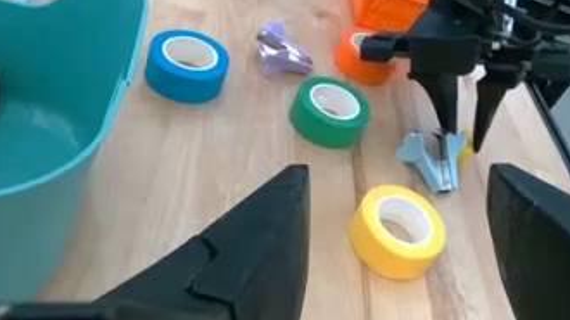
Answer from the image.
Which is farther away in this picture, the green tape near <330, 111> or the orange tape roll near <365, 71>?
The orange tape roll, by depth.
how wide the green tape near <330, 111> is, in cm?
5.7cm, roughly.
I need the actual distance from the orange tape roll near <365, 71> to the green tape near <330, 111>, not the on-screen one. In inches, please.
The distance is about 3.9in.
